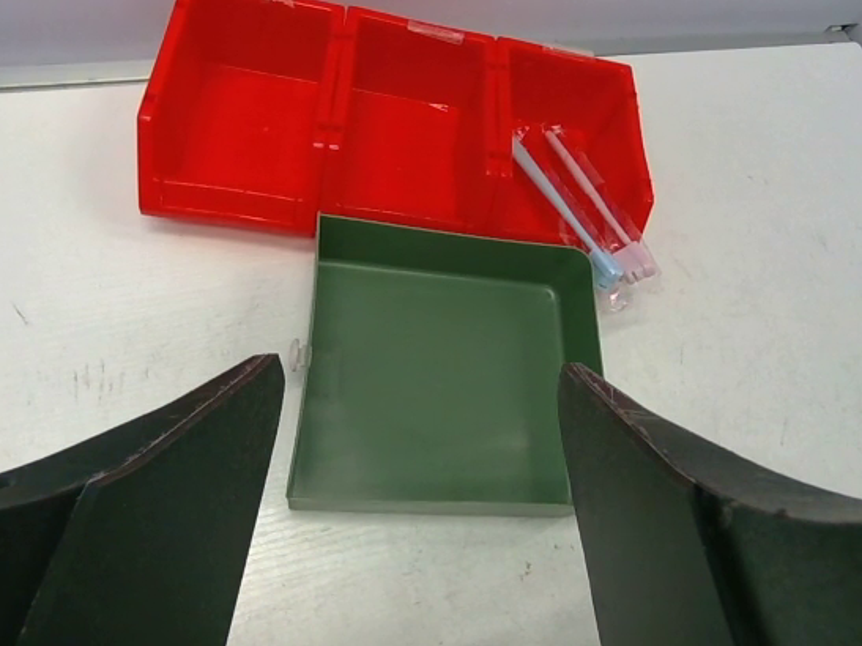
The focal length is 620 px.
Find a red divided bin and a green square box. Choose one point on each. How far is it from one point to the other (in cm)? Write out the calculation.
Red divided bin: pixel (289, 107), depth: about 51.1 cm
Green square box: pixel (446, 334), depth: about 46.2 cm
Gap in the image plane: about 22.6 cm
Depth gap = 51.1 - 46.2 = 4.9 cm
Distance = sqrt(gap in the image plane^2 + depth gap^2) = sqrt(22.6^2 + 4.9^2) = 23.1 cm
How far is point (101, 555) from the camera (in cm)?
7.3
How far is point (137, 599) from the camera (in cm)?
8.2
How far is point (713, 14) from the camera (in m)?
0.685
